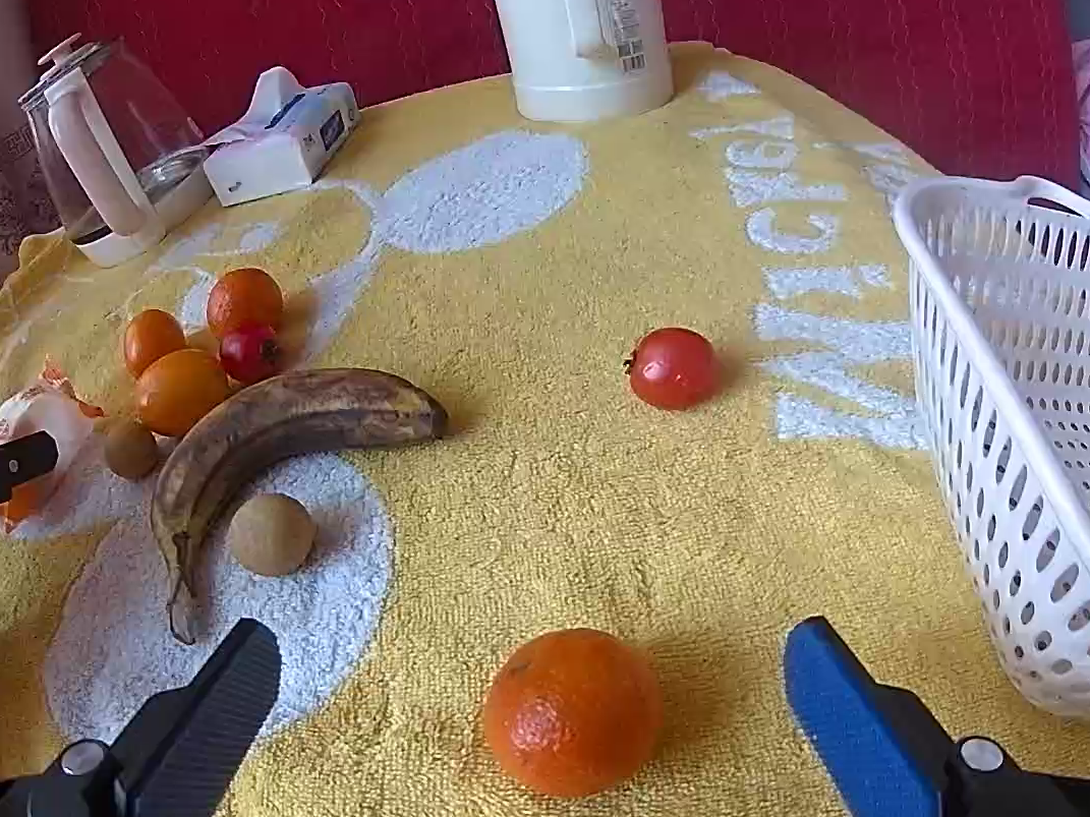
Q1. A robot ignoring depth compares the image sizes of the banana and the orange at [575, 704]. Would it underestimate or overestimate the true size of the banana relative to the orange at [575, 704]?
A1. underestimate

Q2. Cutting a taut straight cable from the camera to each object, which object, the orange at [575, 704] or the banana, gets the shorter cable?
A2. the orange

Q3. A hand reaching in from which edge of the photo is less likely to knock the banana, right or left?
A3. right

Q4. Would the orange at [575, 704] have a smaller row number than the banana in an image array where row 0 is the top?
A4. no

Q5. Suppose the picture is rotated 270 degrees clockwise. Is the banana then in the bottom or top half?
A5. bottom

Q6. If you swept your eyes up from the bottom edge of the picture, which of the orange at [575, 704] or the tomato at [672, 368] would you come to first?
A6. the orange

